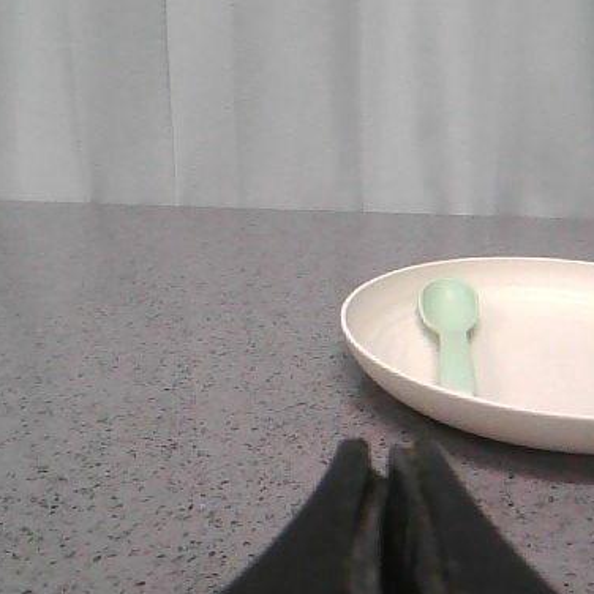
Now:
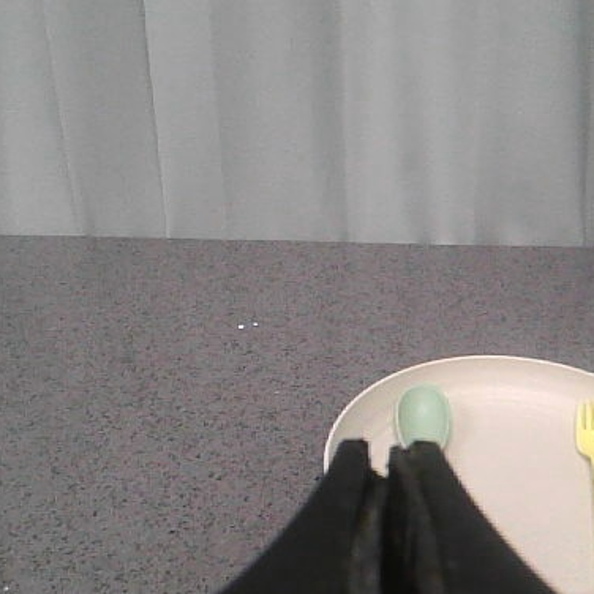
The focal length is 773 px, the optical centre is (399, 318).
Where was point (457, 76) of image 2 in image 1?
[475, 36]
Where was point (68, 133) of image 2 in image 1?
[82, 100]
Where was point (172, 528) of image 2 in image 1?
[168, 393]
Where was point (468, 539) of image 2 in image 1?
on the gripper
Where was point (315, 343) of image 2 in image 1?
[329, 275]
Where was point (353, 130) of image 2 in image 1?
[369, 94]
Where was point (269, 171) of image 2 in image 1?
[284, 139]
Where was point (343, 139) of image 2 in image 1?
[360, 105]
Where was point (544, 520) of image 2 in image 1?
[590, 389]
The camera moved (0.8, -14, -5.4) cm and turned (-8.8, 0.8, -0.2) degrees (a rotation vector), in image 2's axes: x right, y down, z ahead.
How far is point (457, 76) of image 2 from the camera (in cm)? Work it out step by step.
Same point in image 1: (475, 36)
Lens distortion: small
Corrected for the turn = (475, 36) rotated by (8.8, -0.8, 0.2) degrees = (470, -107)
Shift in y = -107 - 76 = -183 px
Pixels from centre = -107 - 318 = -425 px
Depth = (focal length × move down - pixels from centre × move ahead) / shift = (773 × (-14) - (-425) × (-5.4)) / (-183) = (-10822 - 2295) / (-183) = -13117 / (-183) = 71.7 cm
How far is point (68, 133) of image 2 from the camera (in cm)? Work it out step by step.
Same point in image 1: (82, 100)
Lens distortion: small
Corrected for the turn = (82, 100) rotated by (8.8, -0.8, 0.2) degrees = (51, -38)
Shift in y = -38 - 133 = -171 px
Pixels from centre = -38 - 318 = -356 px
Depth = (focal length × move down - pixels from centre × move ahead) / shift = (773 × (-14) - (-356) × (-5.4)) / (-171) = (-10822 - 1922.4) / (-171) = -12744.4 / (-171) = 74.5 cm
